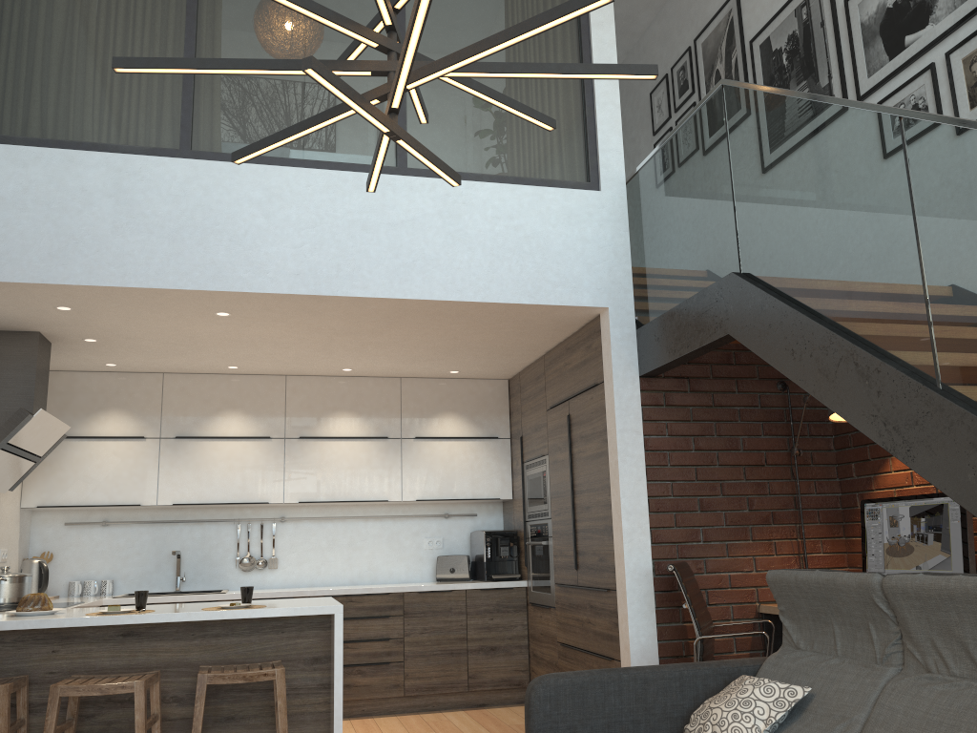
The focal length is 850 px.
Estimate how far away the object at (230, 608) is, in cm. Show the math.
Edges: (202, 608), (265, 605)
Actual span ≈ 31.0 cm
Apparent span = √((265 - 202)² + (608 - 605)²) = 63 px
Depth = focal length × actual span / apparent span = 850 × 31.0 / 63 = 418.3 cm
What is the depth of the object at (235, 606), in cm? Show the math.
Edges: (218, 607), (258, 605)
Actual span ≈ 19.3 cm
Apparent span = √((258 - 218)² + (607 - 605)²) = 40 px
Depth = focal length × actual span / apparent span = 850 × 19.3 / 40 = 410.1 cm
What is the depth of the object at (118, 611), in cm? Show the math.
Edges: (96, 613), (141, 611)
Actual span ≈ 21.4 cm
Apparent span = √((141 - 96)² + (613 - 611)²) = 45 px
Depth = focal length × actual span / apparent span = 850 × 21.4 / 45 = 404.2 cm
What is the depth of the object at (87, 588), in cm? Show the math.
Edges: (67, 591), (113, 588)
Actual span ≈ 32.1 cm
Apparent span = √((113 - 67)² + (591 - 588)²) = 46 px
Depth = focal length × actual span / apparent span = 850 × 32.1 / 46 = 593.2 cm
